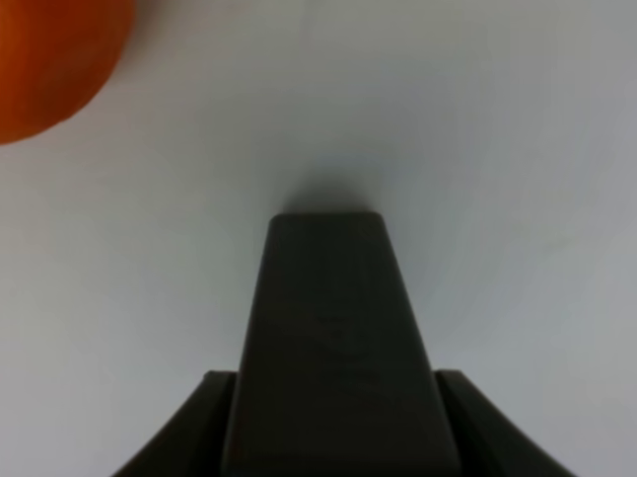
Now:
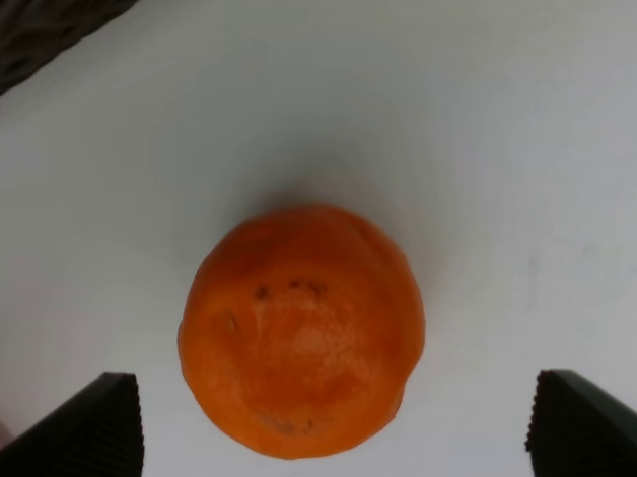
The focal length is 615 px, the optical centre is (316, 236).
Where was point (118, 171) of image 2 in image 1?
out of view
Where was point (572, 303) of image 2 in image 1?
[361, 38]
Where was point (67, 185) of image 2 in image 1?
out of view
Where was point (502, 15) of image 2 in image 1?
out of view
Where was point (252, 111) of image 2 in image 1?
out of view
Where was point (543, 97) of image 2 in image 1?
out of view
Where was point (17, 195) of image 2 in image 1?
out of view
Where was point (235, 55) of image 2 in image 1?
out of view
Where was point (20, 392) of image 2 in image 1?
out of view
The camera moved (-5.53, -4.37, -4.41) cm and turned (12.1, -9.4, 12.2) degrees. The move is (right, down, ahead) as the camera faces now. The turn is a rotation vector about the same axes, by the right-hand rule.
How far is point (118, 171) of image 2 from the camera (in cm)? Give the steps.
Match in image 1: out of view, so can't triangulate
Depth by eye: about 21.1 cm
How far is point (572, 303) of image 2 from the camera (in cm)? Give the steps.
Match in image 1: (361, 38)
Lens distortion: small
Corrected for the turn = (361, 38) rotated by (-12.1, 9.4, -12.2) degrees = (431, 156)
Disparity in y = 156 - 303 = -147 px
Pixels from centre = 156 - 236 = -80 px
Depth = (focal length * move down - pixels from centre * move ahead) / disparity = (615 * (-4.37) - (-80) * (-4.41)) / (-147) = (-2687.55 - 352.8) / (-147) = -3040.35 / (-147) = 20.7 cm
